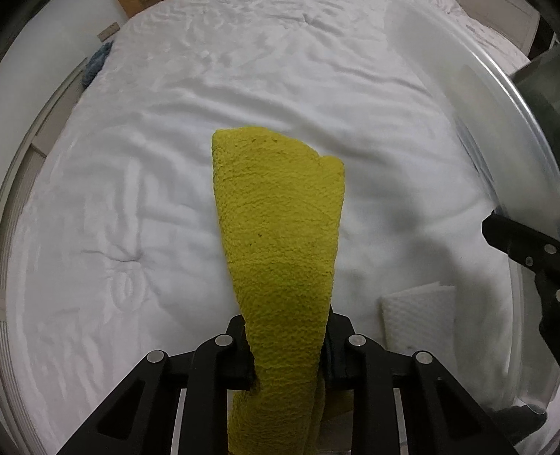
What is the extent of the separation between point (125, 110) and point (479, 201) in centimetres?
47.9

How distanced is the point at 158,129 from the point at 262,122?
5.11 inches

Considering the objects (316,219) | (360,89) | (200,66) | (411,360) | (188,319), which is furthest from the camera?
(200,66)

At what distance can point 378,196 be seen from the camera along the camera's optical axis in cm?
15.6

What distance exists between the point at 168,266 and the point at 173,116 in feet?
0.59

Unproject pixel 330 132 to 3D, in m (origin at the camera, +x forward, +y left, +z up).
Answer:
(0.183, -0.043, 0.083)

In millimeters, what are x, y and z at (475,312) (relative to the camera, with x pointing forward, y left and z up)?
(113, -145, -60)

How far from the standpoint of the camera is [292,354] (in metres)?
0.07

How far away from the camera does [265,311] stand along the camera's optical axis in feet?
0.26

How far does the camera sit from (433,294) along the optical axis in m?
0.12

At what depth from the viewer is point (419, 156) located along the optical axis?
0.16 metres

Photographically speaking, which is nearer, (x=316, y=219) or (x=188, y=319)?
(x=316, y=219)

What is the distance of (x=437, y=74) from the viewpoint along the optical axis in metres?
0.20

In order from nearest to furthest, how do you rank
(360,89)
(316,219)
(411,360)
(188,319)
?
(411,360) < (316,219) < (188,319) < (360,89)

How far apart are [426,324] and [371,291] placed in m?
0.05

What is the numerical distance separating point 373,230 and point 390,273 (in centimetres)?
3.2

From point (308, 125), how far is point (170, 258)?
0.529 ft

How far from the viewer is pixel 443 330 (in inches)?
4.42

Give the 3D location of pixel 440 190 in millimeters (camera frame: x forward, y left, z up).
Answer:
(151, -130, 32)

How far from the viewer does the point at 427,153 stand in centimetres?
16.4

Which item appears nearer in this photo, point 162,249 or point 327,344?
point 327,344

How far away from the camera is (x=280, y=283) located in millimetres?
84

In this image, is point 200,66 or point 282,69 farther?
point 200,66
